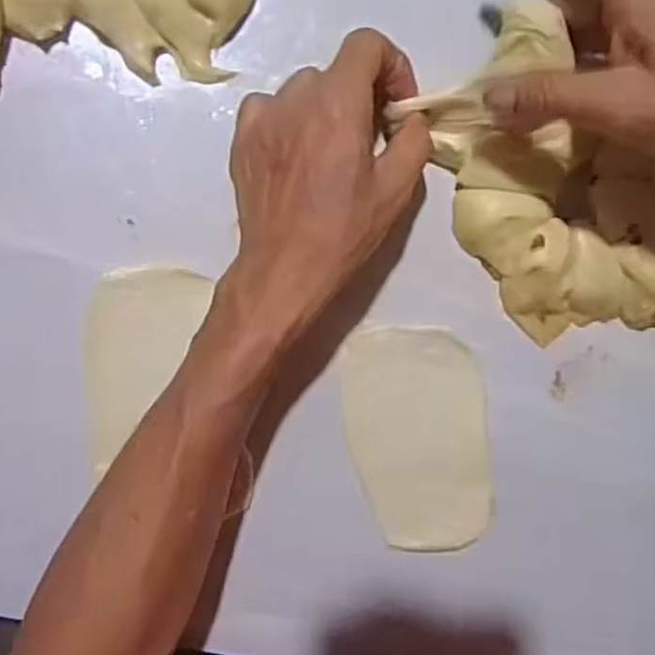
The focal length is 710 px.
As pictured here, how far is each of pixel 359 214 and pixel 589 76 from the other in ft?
0.371

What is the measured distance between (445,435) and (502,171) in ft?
0.496

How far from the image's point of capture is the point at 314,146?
0.315 metres

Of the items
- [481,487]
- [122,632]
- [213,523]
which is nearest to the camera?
[122,632]

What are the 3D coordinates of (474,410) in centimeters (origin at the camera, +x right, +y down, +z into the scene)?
(8.4, 4.8, 41.5)

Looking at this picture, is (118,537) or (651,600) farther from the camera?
(651,600)

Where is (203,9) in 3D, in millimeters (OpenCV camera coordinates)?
(-64, -162, 364)

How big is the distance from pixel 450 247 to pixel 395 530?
0.168 meters

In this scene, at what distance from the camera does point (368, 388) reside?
40.7cm

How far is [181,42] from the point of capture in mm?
368

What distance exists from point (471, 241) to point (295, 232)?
0.124 metres

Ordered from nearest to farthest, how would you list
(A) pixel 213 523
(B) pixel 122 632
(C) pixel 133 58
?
(B) pixel 122 632 < (A) pixel 213 523 < (C) pixel 133 58

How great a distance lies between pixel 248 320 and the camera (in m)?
0.311

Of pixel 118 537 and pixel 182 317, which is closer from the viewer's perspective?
pixel 118 537

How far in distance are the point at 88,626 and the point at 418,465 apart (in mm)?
203

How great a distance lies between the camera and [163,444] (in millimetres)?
308

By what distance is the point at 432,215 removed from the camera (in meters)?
0.402

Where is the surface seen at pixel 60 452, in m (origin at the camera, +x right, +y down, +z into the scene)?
(-0.174, 0.081, 0.449)

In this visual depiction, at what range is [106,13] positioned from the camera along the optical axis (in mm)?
359

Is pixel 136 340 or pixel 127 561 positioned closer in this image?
pixel 127 561

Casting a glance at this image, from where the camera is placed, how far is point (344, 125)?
313 mm

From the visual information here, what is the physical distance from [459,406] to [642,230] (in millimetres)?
136

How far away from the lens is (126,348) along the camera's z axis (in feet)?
1.257
